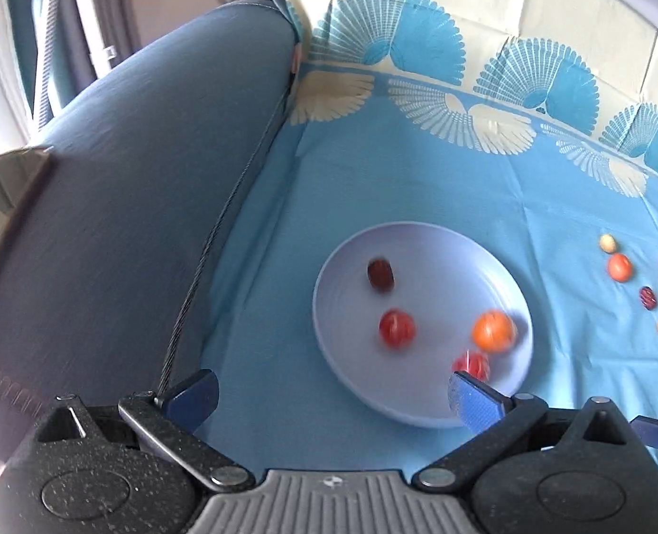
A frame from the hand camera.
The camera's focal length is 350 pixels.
Judge whether the spot at x=332, y=132 lies more than 0.8 metres away from the camera. Answer yes or no.
No.

Estimate the real-world distance between the spot at x=112, y=331 and the spot at x=332, y=132. Give it in meters. Reply in plain English.
0.390 metres or so.

Range to the spot at x=617, y=143? Give it in meters. Reply in plain English.
About 0.516 metres from the camera.

Depth to the spot at x=63, y=248, please. Give it in meters. Reply in plain English.
Somewhere near 0.157 metres.

Estimate how far from the lens the spot at x=201, y=332 is. Give it in meters. Reply in plain English.
It's roughly 0.268 metres from the lens.

Is the spot at x=402, y=425 nearer the camera than the spot at x=112, y=331 is? Answer yes or no.
No.

The spot at x=281, y=140: less than 0.28 metres from camera? Answer yes or no.
No.

